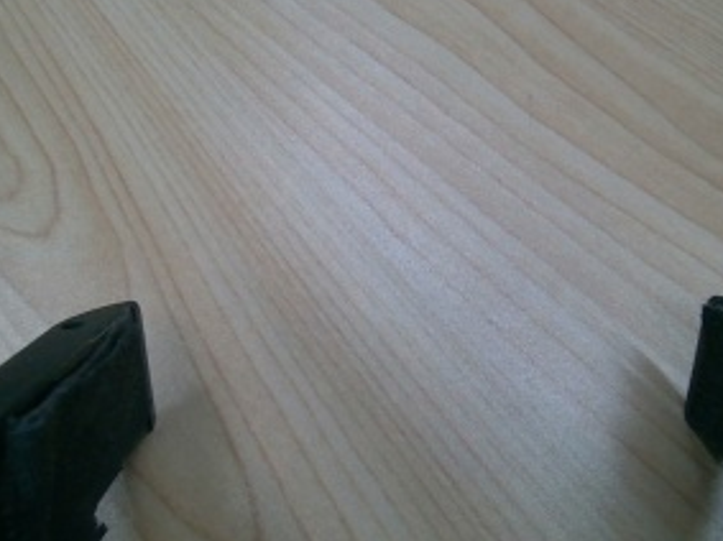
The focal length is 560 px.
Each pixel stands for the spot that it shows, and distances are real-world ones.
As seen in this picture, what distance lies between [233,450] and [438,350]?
0.039 meters

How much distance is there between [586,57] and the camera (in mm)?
136

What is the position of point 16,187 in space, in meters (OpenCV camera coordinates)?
(-0.074, -0.018, 0.119)

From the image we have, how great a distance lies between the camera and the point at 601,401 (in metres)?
0.096

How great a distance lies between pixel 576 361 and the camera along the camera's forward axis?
100mm

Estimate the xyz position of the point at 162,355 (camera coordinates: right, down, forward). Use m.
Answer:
(-0.036, 0.016, 0.101)

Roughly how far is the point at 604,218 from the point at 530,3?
0.067m

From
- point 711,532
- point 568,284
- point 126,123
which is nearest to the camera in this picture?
point 711,532

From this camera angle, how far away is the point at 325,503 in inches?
3.50

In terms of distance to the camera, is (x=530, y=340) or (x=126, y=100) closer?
(x=530, y=340)

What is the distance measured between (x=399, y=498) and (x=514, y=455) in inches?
0.81

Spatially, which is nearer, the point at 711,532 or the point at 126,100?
the point at 711,532

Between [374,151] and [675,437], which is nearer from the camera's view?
[675,437]

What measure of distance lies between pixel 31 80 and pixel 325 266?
88mm

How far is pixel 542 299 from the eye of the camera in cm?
10.5

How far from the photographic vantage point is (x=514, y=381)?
0.321ft

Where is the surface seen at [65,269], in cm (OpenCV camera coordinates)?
(-5.8, 0.0, 10.9)

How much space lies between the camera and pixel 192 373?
3.90 inches

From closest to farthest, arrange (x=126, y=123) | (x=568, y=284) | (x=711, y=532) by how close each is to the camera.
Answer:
(x=711, y=532)
(x=568, y=284)
(x=126, y=123)

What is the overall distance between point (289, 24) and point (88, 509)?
120 millimetres

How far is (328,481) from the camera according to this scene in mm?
90

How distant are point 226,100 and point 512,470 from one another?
0.328 feet

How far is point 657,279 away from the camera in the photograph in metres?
0.107
